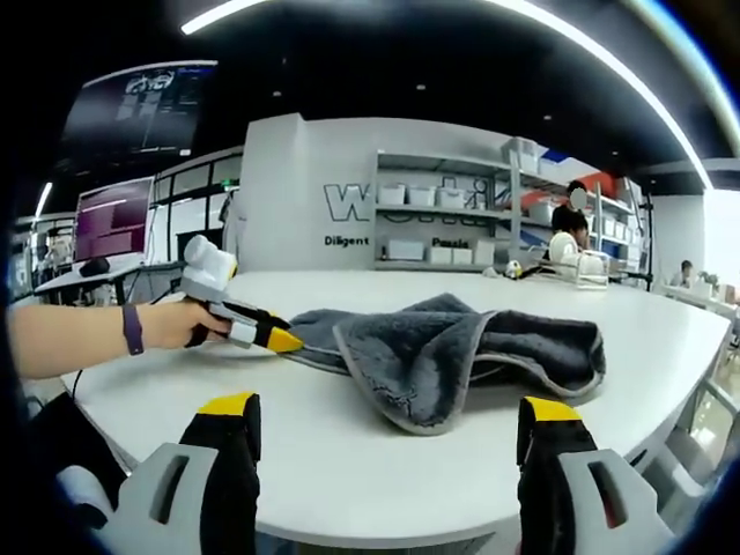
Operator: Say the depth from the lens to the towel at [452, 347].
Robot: 21.0 cm
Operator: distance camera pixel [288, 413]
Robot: 18.9 cm
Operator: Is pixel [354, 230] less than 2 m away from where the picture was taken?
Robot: no
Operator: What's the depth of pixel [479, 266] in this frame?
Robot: 256.3 cm
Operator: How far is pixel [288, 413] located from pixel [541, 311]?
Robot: 58.5 cm
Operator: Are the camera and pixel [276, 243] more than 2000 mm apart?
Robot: yes
